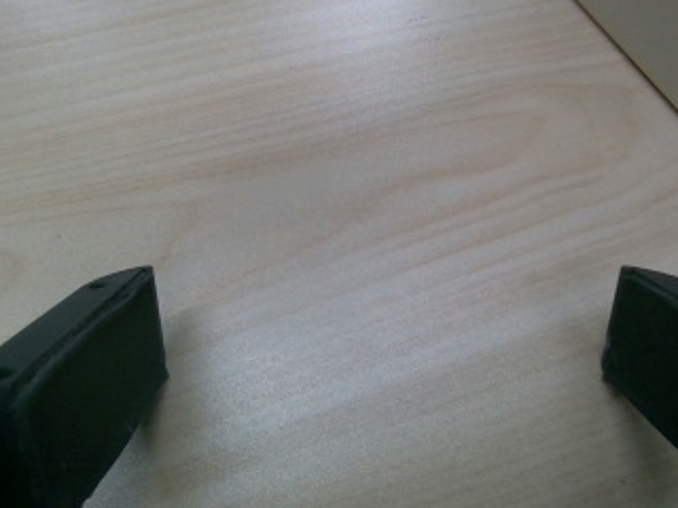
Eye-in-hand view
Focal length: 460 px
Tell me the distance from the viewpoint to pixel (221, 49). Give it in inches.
Approximately 7 inches.

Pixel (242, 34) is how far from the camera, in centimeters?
Its depth is about 17 centimeters.

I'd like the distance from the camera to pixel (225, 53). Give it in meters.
Close to 0.17 meters.

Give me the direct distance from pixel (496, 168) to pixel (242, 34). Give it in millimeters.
They're about 105 millimeters apart.

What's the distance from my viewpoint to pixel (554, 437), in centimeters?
Maybe 11 centimeters.

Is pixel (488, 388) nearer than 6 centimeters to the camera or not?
No.

